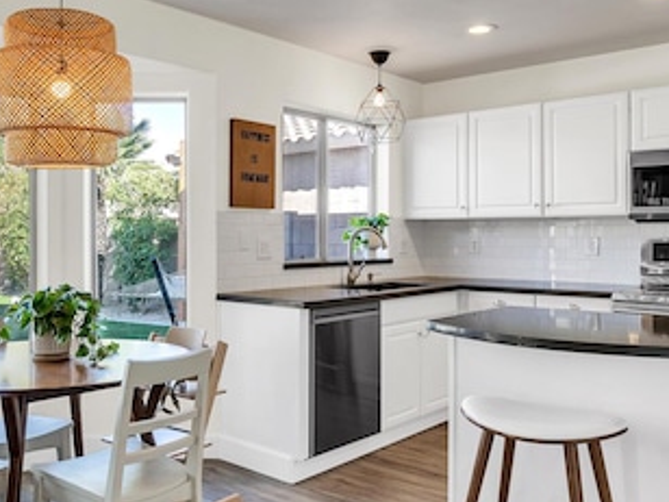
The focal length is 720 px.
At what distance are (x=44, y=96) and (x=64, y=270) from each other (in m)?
1.64

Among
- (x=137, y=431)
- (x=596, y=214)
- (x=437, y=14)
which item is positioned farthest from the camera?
(x=596, y=214)

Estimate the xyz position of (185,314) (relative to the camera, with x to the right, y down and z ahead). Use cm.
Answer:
(-87, 36, 414)

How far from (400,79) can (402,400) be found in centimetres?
254

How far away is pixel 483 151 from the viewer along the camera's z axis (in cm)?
531

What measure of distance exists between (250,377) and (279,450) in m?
0.44

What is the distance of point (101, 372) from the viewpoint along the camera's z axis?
102 inches

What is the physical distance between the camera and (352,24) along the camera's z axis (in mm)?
4264

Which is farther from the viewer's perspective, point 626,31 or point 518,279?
point 518,279

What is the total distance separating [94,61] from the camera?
101 inches

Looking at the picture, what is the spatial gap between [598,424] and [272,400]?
1.96 meters

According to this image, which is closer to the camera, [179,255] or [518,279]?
[179,255]

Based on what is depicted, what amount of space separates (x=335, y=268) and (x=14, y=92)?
2.97m

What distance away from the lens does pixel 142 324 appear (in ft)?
13.9

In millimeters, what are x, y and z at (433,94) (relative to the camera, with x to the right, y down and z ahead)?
(778, -1266, 5935)

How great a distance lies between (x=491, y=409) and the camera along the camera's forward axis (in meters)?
2.57

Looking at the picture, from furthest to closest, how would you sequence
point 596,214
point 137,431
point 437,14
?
point 596,214 → point 437,14 → point 137,431

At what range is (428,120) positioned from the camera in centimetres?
552

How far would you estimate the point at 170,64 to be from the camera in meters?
3.86

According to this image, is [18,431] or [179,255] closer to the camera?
[18,431]

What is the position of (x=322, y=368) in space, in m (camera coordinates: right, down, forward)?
(-0.08, 0.63, 3.92)

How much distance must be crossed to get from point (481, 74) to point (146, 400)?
3923 millimetres

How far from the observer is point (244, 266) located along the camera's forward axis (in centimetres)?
437
